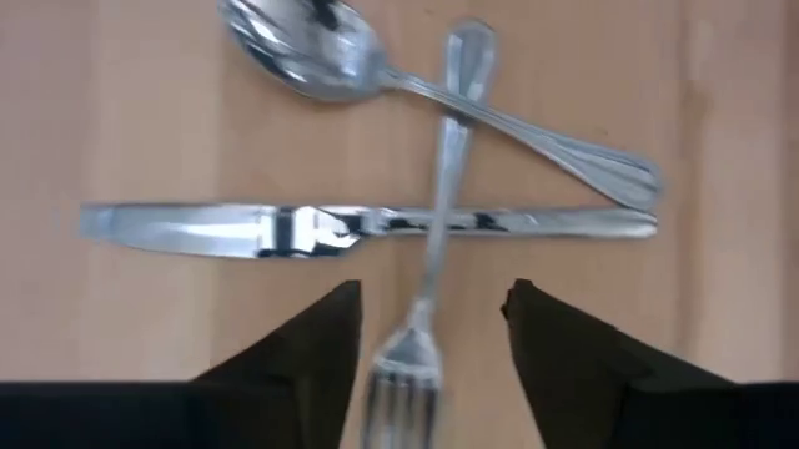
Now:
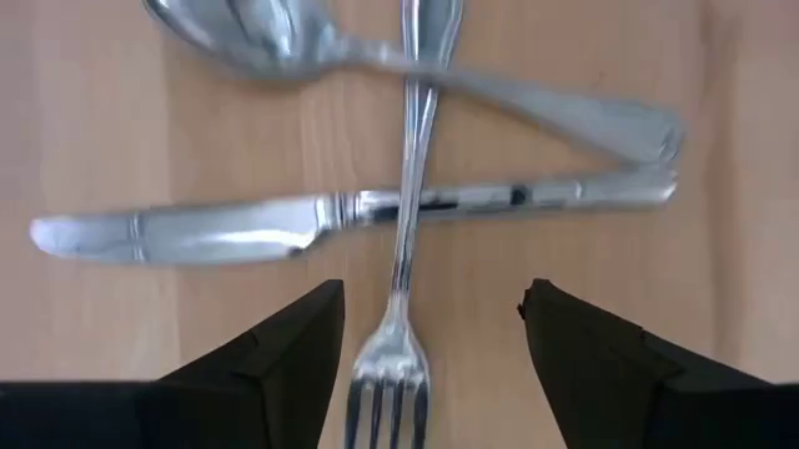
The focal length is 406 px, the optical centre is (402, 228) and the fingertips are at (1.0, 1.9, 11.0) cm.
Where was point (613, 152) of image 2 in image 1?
[609, 193]
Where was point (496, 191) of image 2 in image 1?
[512, 215]
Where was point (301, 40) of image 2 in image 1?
[355, 64]
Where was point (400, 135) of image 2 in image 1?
[433, 159]
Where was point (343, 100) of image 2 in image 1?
[386, 122]
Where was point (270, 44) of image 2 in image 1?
[328, 65]
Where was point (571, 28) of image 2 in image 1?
[581, 84]
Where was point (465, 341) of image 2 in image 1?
[475, 343]
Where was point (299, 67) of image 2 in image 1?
[348, 89]
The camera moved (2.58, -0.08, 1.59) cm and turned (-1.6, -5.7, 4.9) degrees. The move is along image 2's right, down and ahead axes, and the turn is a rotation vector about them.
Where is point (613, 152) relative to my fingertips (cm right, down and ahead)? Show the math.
In image 1: (609, 193)
Lens distortion: small
With the camera's turn undone = (609, 193) rotated by (1.6, 5.7, -4.9) degrees = (659, 159)
Disparity in x = 659 - 613 = 46 px
Pixels from centre = 659 - 402 = 257 px
Depth = (focal length * move right - pixels from centre * move ahead) / disparity = (406 * 2.58 - 257 * 1.59) / 46 = (1047.48 - 408.63) / 46 = 638.85 / 46 = 13.9 cm
Right of the camera = (x - centre x) * depth / focal length = (613 - 402) * 13.9 / 406 = 7.2 cm
Down from the camera = (y - centre y) * depth / focal length = (152 - 228) * 13.9 / 406 = -2.6 cm
Offset = (right, down, depth) - fingertips = (7.2, -2.6, 13.9) - (1.0, 1.9, 11.0) = (6.2, -4.5, 2.9) cm
Is that point where the fingertips would close? no
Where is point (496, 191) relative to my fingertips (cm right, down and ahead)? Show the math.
In image 1: (512, 215)
Lens distortion: small
With the camera's turn undone = (512, 215) rotated by (1.6, 5.7, -4.9) degrees = (555, 192)
Disparity in x = 555 - 496 = 59 px
Pixels from centre = 555 - 402 = 153 px
Depth = (focal length * move right - pixels from centre * move ahead) / disparity = (406 * 2.58 - 153 * 1.59) / 59 = (1047.48 - 243.27) / 59 = 804.21 / 59 = 13.6 cm
Right of the camera = (x - centre x) * depth / focal length = (496 - 402) * 13.6 / 406 = 3.1 cm
Down from the camera = (y - centre y) * depth / focal length = (191 - 228) * 13.6 / 406 = -1.2 cm
Offset = (right, down, depth) - fingertips = (3.1, -1.2, 13.6) - (1.0, 1.9, 11.0) = (2.1, -3.1, 2.6) cm
Is that point where the fingertips would close? no
